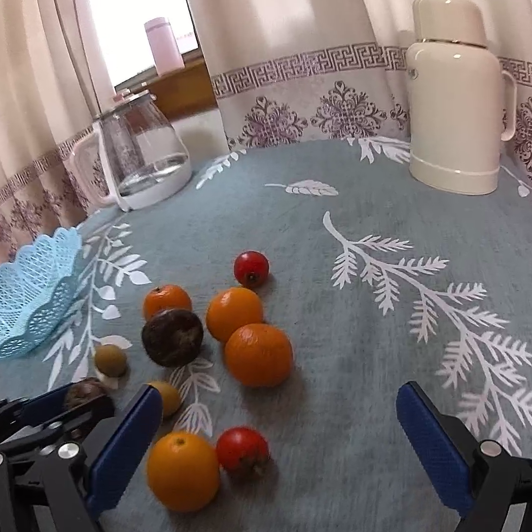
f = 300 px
Find the depth of the tangerine near (258,354).
6.4 in.

Find the depth of the red tomato near (242,450).
5.2 in.

Find the depth of the dark brown fruit near (173,332).
7.5 in.

Hey, how wide's the tangerine near (258,354)?
1.5 in.

